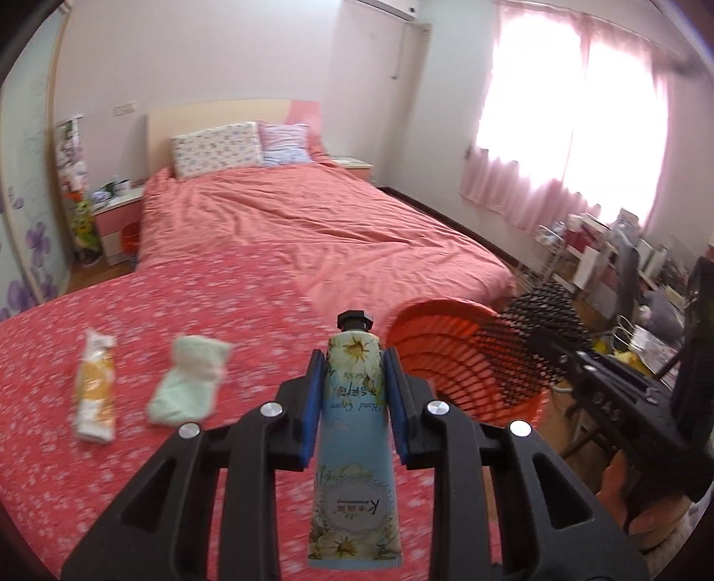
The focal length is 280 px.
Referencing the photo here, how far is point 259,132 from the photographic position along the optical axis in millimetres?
1740

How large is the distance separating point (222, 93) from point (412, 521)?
2401mm

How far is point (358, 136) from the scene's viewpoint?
2.48 m

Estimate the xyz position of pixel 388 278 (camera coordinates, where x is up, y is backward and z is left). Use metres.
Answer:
(0.046, -0.873, -0.104)

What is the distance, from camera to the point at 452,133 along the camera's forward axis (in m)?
2.25

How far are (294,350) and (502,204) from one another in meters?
2.38

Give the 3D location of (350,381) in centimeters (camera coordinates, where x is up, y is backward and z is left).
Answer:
(-3.4, -10.3, 0.2)

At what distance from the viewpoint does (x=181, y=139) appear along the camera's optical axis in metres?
1.38

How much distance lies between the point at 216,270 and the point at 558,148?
233.2cm

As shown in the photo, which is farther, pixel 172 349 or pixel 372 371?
pixel 172 349

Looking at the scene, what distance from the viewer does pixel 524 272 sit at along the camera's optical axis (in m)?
2.04

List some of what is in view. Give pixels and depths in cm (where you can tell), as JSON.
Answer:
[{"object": "crumpled pale green tissue", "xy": [190, 380], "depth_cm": 23.6}, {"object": "floral hand cream tube", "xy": [355, 452], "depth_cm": 8.4}, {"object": "orange-and-white snack wrapper", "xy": [95, 387]}, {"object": "bed", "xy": [313, 224], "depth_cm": 115.0}, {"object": "red flowered cloth", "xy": [188, 313], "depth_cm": 31.8}]

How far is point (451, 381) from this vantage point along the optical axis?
1.690ft

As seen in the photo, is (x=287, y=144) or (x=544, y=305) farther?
(x=287, y=144)

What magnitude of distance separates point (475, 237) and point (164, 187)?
8.485 feet

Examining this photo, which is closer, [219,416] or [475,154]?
[219,416]

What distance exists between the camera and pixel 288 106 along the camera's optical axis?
6.003ft

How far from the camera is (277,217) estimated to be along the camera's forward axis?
1.18 meters
